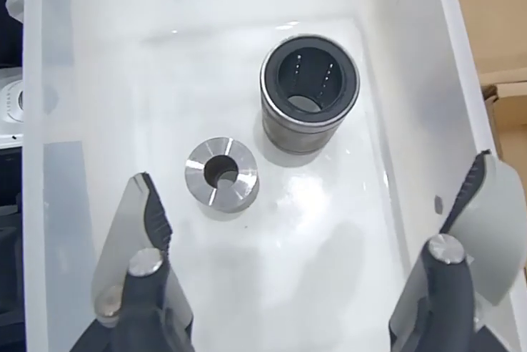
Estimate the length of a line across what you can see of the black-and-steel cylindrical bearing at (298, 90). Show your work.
Real size ≈ 5.0 cm
Edges: (263, 65), (342, 120)
Apparent size = √((342 - 263)² + (120 - 65)²) = 96 px
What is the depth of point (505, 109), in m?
0.20
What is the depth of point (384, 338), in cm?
22.2
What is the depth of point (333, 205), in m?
0.23
